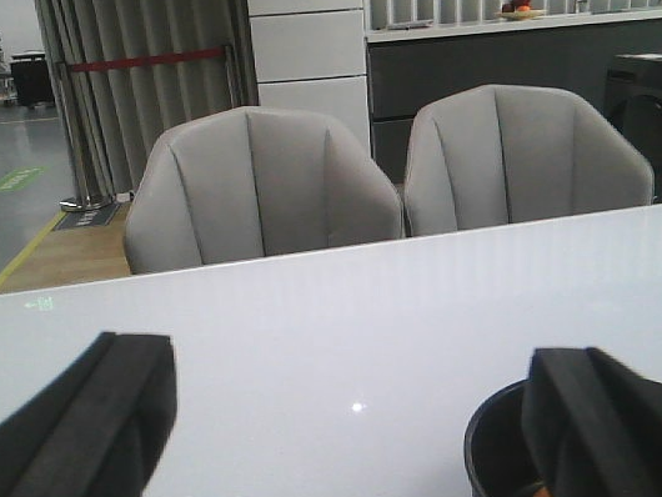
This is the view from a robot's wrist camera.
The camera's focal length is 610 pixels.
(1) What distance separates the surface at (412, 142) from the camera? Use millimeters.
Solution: Looks like 1175 mm.
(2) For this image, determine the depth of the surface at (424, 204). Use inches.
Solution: Close to 44 in.
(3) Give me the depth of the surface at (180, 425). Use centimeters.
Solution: It's about 55 cm away.
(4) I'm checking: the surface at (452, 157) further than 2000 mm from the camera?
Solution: No
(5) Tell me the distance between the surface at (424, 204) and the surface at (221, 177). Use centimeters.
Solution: Just about 38 cm.
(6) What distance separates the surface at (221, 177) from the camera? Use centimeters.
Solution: Approximately 114 cm.
